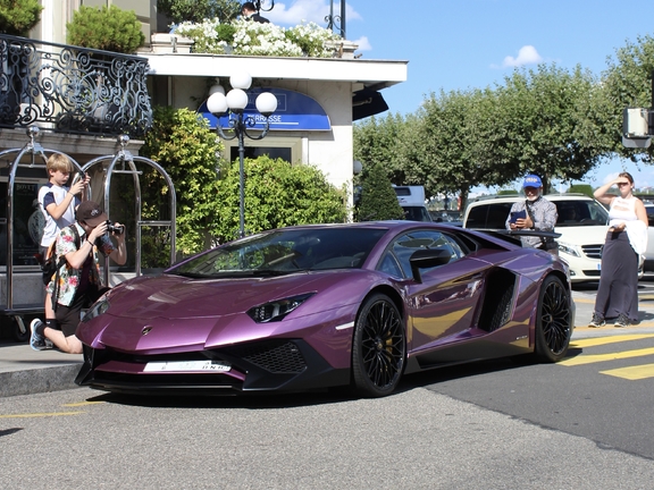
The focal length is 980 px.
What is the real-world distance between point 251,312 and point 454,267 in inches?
85.1

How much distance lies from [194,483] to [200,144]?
12932 mm

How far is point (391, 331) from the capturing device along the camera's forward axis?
22.9 feet

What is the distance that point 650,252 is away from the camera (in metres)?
22.4

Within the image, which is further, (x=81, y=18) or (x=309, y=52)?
(x=309, y=52)

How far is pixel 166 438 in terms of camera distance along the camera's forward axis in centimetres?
558

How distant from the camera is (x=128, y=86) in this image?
45.9ft

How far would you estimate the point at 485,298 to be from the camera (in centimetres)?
805

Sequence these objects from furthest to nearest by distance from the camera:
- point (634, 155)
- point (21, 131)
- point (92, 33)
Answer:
1. point (634, 155)
2. point (92, 33)
3. point (21, 131)

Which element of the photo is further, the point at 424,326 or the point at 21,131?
the point at 21,131

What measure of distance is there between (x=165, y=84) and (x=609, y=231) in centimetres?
947

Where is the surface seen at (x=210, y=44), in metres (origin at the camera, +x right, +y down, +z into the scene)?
(-2.20, -3.79, 18.57)

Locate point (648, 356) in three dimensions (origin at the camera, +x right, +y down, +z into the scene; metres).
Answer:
(2.98, 1.04, 9.11)

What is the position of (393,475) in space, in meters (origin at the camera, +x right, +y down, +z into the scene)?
(0.32, 1.12, 4.74)

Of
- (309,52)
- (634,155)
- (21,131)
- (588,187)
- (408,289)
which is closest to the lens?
(408,289)

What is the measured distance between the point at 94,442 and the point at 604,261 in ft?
24.6

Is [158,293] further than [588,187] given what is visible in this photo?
No

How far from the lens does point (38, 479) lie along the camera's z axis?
470 centimetres

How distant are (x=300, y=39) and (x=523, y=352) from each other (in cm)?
1183

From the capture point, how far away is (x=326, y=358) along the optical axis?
6.40m

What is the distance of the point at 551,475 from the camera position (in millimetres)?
4750

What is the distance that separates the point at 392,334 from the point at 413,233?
3.87 feet

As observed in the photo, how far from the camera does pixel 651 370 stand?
27.0 ft
